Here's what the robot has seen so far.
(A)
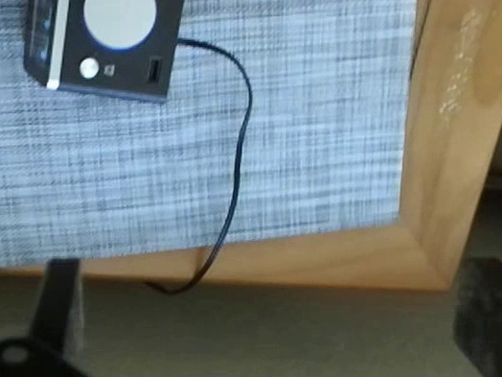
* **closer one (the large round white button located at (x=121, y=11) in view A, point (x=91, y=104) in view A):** The large round white button located at (x=121, y=11) in view A
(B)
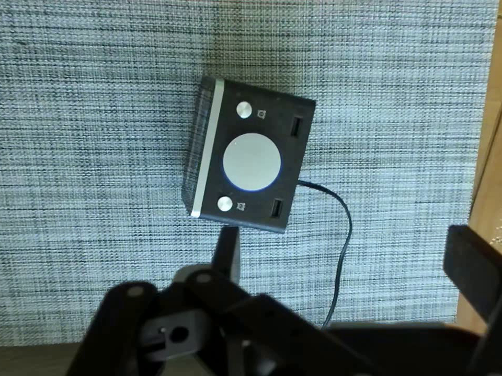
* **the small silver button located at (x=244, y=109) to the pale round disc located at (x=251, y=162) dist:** 4 cm
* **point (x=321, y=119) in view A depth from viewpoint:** 51 cm
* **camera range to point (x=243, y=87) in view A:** 48 cm
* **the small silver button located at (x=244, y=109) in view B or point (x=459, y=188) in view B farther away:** Point (x=459, y=188) in view B
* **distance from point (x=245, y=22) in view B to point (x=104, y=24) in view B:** 11 cm
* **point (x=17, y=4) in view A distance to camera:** 42 cm
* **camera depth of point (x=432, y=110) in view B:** 33 cm
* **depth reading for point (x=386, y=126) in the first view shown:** 52 cm
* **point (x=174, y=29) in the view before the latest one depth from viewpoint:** 39 cm
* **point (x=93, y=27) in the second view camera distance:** 30 cm
